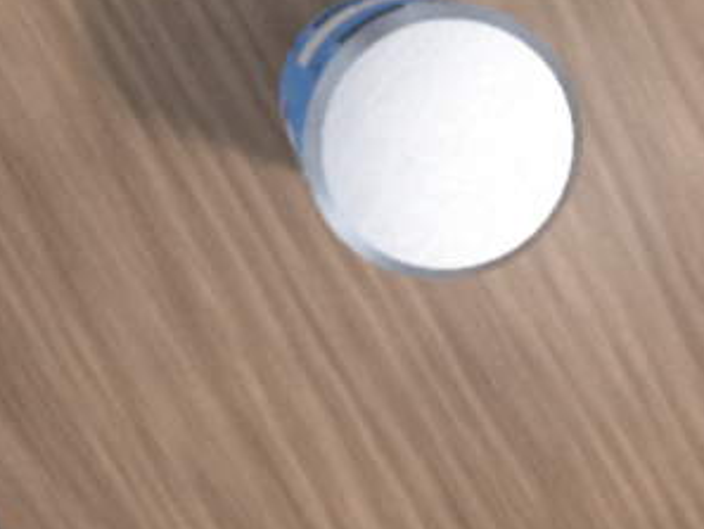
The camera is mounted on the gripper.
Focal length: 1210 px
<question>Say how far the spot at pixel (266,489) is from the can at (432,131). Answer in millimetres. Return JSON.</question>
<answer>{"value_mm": 189}</answer>
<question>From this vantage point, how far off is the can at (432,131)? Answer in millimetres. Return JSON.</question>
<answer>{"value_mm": 278}</answer>
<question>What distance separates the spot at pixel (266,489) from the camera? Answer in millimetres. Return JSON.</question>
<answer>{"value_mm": 426}</answer>
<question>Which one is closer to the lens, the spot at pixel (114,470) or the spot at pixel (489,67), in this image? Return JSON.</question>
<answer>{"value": "spot at pixel (489,67)"}</answer>
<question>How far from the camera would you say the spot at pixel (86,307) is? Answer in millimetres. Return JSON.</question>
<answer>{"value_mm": 404}</answer>
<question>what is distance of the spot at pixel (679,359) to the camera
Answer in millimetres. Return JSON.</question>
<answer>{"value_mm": 430}</answer>
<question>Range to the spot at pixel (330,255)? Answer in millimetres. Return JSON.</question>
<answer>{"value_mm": 408}</answer>
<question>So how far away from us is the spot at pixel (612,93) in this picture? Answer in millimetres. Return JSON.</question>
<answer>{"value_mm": 406}</answer>
